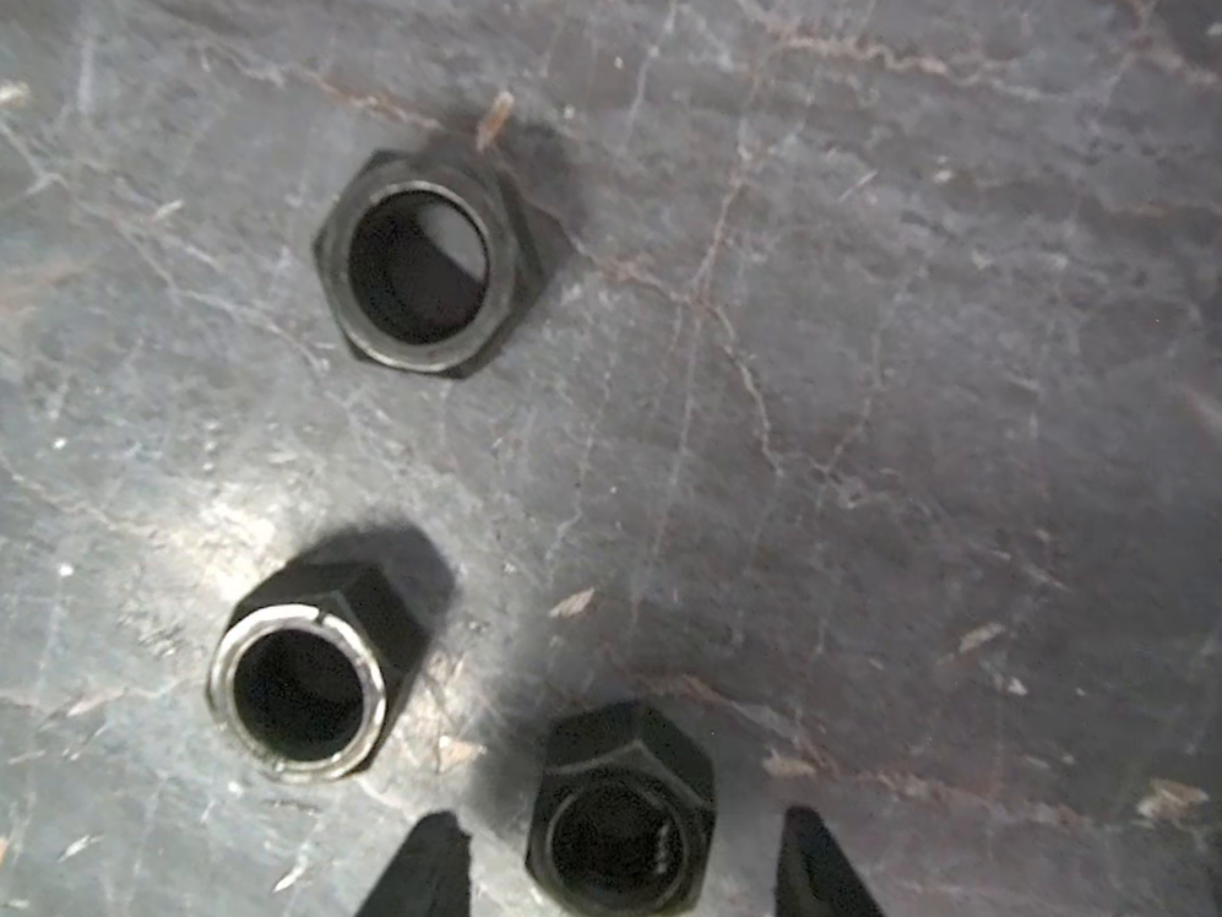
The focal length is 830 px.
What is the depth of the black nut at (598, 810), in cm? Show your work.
Real span ≈ 2.0 cm
Opposite edges: (537, 799), (712, 831)
Apparent span = √((712 - 537)² + (831 - 799)²) = 178 px
Depth = focal length × real span / apparent span = 830 × 2.0 / 178 = 9.3 cm
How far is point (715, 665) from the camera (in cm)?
10.1
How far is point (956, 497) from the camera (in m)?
0.096
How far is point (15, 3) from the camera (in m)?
0.094
